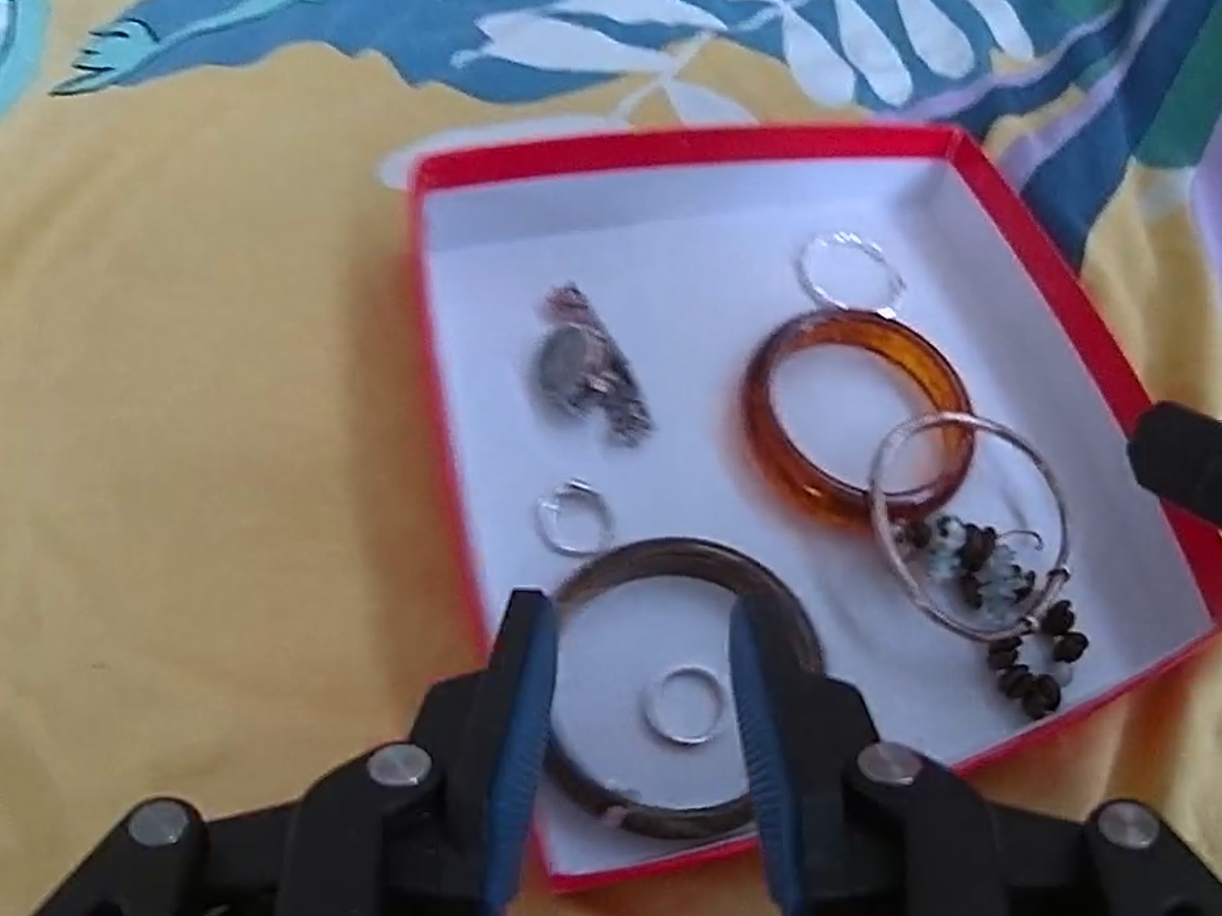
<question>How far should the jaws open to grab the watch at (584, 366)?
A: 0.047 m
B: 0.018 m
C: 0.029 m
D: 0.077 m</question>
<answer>C</answer>
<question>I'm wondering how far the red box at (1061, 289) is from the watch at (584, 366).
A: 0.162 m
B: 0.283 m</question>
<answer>A</answer>
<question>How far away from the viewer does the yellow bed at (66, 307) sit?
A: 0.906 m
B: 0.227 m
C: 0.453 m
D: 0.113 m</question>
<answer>B</answer>
